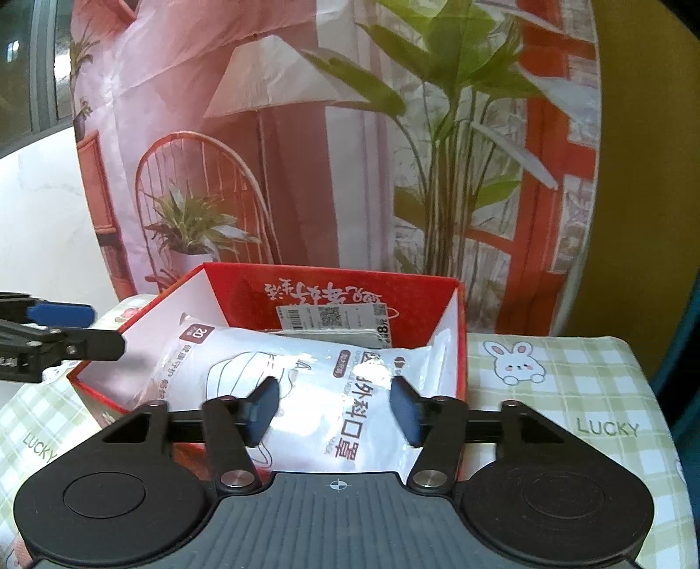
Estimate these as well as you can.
Q1. How far does the surface at (232, 370) lie from the point of view of this shot (millimetres)? Return JSON.
A1. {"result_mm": 271}

Q2. Work out how far the surface at (311, 459) is from the camera's viewpoint. Give it in millimetres. Return JSON.
A2. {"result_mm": 220}

Q3. Can you see whether the surface at (242, 144) or the surface at (300, 410) is farther from the camera? Return JSON.
A3. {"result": "surface at (242, 144)"}

Q4. how far away is the surface at (166, 309) from the surface at (430, 313)
Give it in millimetres. Return JSON.
A4. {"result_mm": 281}

Q5. How far apart, point to point, are the surface at (242, 144) and the surface at (300, 410) (millimetres)? Return JSON.
A5. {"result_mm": 438}

Q6. Quick one: depth of the surface at (166, 309) (millimetres)? Return JSON.
A6. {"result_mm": 329}

Q7. I'd like the distance from the camera to the surface at (430, 313). Give it in millimetres. Return JSON.
A7. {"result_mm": 331}

